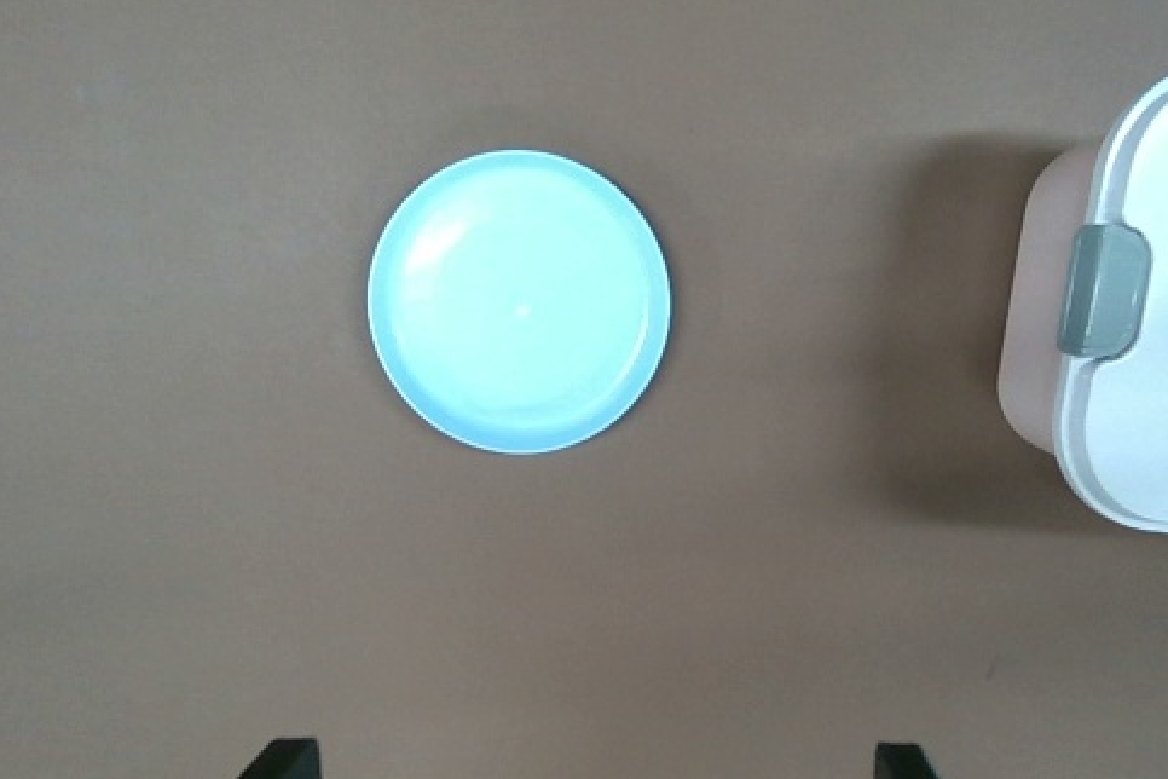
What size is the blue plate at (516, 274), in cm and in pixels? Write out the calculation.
True span ≈ 18.6 cm
Opposite edges: (518, 151), (518, 453)
Span in pixels = 453 − 151 = 302 px
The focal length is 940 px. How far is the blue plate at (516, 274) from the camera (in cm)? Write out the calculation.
Depth = focal length × true span ÷ span in pixels = 940 × 18.6 ÷ 302 = 57.9 cm
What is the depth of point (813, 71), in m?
0.586
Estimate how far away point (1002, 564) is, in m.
0.652
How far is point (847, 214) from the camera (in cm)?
60.3
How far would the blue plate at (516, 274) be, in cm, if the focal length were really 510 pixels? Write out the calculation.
Depth = focal length × true span ÷ span in pixels = 510 × 18.6 ÷ 302 = 31.4 cm
